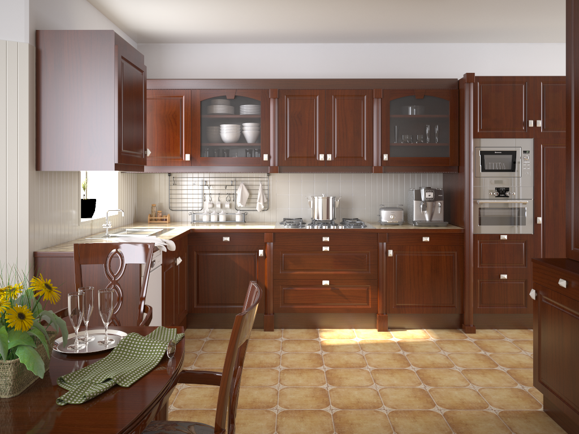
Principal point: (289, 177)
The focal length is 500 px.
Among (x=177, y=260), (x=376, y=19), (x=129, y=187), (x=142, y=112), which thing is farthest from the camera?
(x=129, y=187)

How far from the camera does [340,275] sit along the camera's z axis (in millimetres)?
3985

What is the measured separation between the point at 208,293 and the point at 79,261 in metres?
1.98

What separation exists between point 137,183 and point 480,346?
316 cm

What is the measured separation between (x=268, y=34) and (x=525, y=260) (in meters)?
2.81

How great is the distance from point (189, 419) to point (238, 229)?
164 centimetres

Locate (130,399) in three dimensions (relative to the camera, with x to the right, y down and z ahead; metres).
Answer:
(-0.33, 0.47, 1.05)

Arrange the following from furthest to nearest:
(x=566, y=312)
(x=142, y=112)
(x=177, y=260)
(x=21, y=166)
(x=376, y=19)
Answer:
(x=376, y=19) > (x=177, y=260) > (x=142, y=112) > (x=21, y=166) > (x=566, y=312)

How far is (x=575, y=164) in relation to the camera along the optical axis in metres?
2.51

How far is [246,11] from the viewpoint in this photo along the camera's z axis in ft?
12.1

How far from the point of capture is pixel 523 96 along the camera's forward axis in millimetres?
3982

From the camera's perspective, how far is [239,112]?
411cm

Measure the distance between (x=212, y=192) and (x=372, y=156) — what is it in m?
1.49

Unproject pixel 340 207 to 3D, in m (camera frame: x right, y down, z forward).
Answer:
(0.46, 0.27, 4.57)

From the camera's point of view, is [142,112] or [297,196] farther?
[297,196]

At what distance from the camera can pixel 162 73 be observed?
15.0ft

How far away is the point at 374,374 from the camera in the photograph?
308 cm

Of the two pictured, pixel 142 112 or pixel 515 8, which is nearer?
pixel 142 112

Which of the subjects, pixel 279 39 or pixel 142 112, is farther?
pixel 279 39

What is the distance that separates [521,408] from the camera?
8.65ft

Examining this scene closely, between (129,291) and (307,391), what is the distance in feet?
3.77

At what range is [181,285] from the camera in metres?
3.75

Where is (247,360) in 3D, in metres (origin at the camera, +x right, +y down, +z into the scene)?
(-0.28, 1.22, 3.32)
